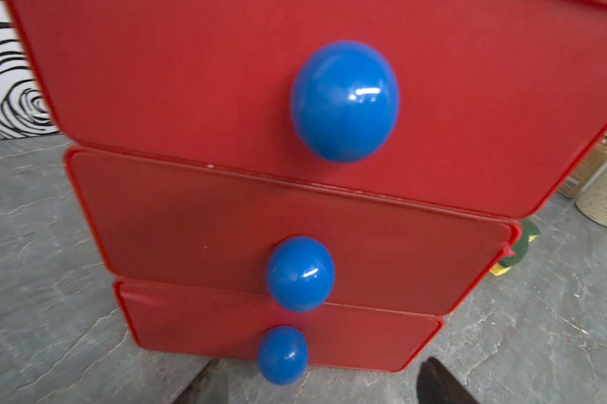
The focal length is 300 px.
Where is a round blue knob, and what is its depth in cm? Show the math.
Location: (345, 95)
Endpoints: (290, 101), (399, 101)
Span in pixels = 399 - 290 = 109 px
Physical span ≈ 2.9 cm
Depth = focal length * physical span / span in pixels = 300 * 2.9 / 109 = 8.0 cm
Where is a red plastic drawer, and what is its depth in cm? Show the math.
Location: (193, 320)
Endpoints: (124, 313), (423, 346)
Span in pixels = sqrt((423 - 124)^2 + (346 - 313)^2) = 301 px
Physical span ≈ 18.3 cm
Depth = focal length * physical span / span in pixels = 300 * 18.3 / 301 = 18.2 cm
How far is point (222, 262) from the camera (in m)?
0.142
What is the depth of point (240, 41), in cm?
8.4
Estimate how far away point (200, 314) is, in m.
0.170
